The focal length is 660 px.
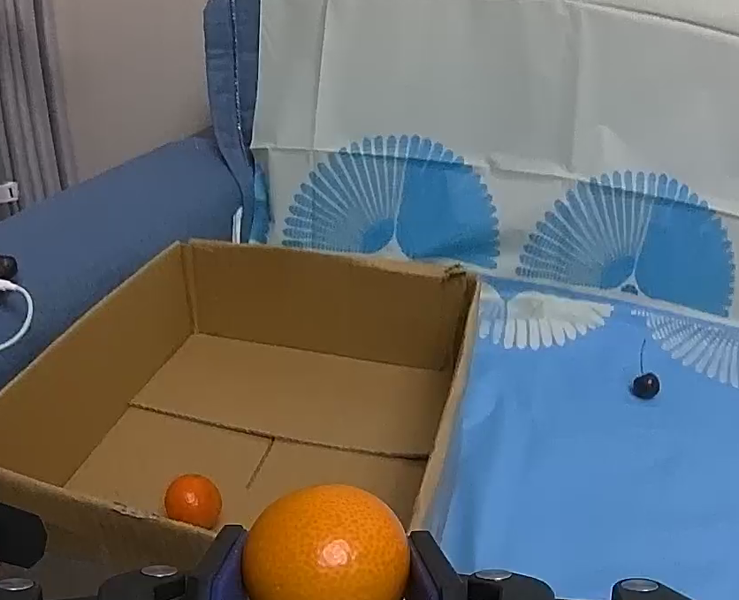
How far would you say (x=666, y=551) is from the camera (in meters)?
0.432

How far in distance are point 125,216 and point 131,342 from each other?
0.173 meters

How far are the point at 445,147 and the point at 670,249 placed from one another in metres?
0.294

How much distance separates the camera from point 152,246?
25.22 inches

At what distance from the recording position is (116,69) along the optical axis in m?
1.069

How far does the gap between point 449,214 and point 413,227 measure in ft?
0.158

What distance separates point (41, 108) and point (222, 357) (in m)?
0.748

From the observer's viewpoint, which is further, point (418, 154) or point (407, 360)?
point (418, 154)

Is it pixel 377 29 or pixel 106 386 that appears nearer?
pixel 106 386

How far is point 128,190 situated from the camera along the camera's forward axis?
2.305 feet

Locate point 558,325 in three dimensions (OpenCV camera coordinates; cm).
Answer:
(20.9, 2.5, 71.3)

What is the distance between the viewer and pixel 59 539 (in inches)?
12.40

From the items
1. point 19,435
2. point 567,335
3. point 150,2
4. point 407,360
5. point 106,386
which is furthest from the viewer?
point 150,2

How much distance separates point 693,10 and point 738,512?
0.558m

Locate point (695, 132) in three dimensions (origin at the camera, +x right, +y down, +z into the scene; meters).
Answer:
(0.381, -0.206, 0.697)

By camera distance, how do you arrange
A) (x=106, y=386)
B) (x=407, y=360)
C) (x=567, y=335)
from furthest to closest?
(x=567, y=335) > (x=407, y=360) > (x=106, y=386)

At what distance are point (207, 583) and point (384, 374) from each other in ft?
1.636

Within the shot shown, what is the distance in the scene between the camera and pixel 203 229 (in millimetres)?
735

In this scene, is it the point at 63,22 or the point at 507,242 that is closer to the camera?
the point at 507,242

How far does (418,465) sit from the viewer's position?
1.589 feet

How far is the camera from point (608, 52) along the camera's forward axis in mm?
703

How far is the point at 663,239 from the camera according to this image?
734 millimetres

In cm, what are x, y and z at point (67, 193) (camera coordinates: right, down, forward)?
(-33.2, -12.6, 67.9)
